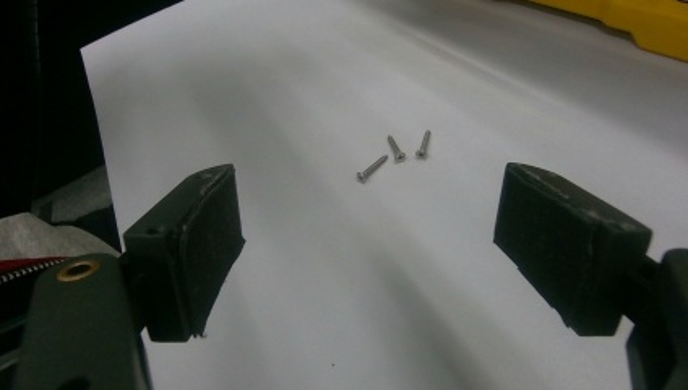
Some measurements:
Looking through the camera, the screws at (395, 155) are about 21.6 cm away.
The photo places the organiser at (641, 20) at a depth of 21.9 cm.
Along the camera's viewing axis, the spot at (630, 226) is 6.8 cm out.
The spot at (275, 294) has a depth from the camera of 17.5 cm.
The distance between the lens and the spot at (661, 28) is 21.2 cm.
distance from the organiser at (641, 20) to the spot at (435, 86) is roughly 12.9 cm
